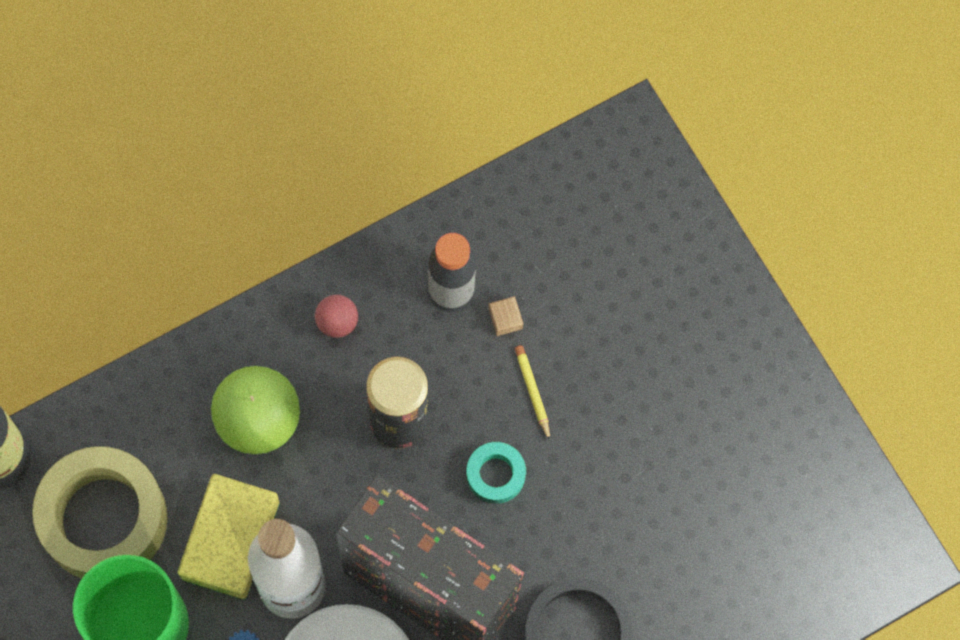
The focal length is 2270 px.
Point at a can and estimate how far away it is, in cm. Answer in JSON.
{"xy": [397, 402], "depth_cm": 198.2}
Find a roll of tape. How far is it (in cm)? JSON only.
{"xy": [501, 454], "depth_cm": 208.9}
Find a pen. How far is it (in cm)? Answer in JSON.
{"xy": [532, 389], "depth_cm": 211.8}
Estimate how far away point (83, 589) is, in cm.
196.6
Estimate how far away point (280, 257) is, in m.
2.84
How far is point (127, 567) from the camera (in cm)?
200.3
